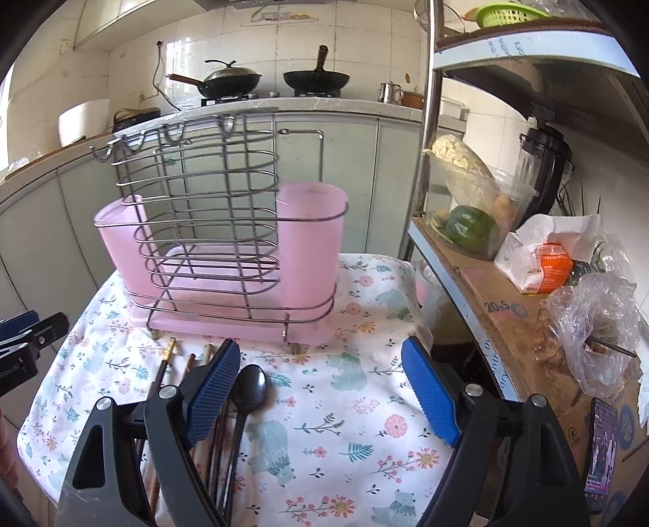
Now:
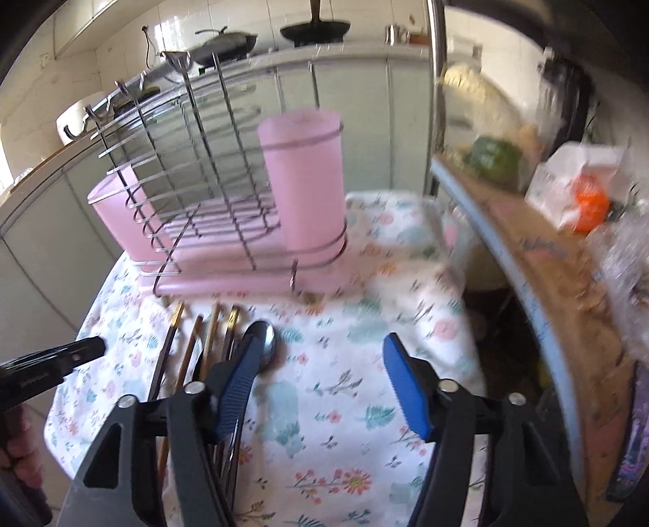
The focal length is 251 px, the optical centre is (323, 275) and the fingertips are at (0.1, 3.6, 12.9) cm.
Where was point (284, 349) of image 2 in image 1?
[273, 392]
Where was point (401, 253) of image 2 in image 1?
[379, 314]
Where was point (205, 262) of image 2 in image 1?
[201, 305]
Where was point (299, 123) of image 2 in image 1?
[308, 193]
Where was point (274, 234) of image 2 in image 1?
[273, 289]
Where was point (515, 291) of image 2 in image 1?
[479, 346]
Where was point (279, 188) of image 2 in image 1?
[285, 250]
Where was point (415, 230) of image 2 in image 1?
[392, 293]
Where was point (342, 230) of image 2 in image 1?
[333, 293]
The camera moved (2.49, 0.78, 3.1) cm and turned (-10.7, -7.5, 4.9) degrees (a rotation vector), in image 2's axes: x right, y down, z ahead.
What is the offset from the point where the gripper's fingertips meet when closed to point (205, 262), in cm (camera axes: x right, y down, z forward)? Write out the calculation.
Same point in image 1: (201, 305)
Lens distortion: small
Without the rotation = (201, 305) rotated by (10.7, 7.5, -4.9) degrees = (241, 266)
Parallax in x = 241 - 205 = 36 px
Pixels from centre = 241 - 323 = -82 px
Depth = (focal length * move right - pixels from centre * move ahead) / parallax = (251 * 2.49 - (-82) * 3.1) / 36 = (624.99 - (-254.2)) / 36 = 879.19 / 36 = 24.4 cm
Right of the camera ≈ -12.4 cm
Down from the camera ≈ -1.4 cm
Offset = (right, down, depth) - fingertips = (-12.4, -1.4, 24.4) - (0.1, 3.6, 12.9) = (-12.5, -5.0, 11.5) cm
Between the fingers? no
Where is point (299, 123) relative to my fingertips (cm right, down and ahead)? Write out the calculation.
Same point in image 1: (308, 193)
Lens distortion: too large to triangulate
Depth by eye ≈ 14.6 cm
Right of the camera ≈ -1.6 cm
Down from the camera ≈ -10.3 cm
Offset = (right, down, depth) - fingertips = (-1.6, -10.3, 14.6) - (0.1, 3.6, 12.9) = (-1.7, -13.9, 1.7) cm
Between the fingers? no
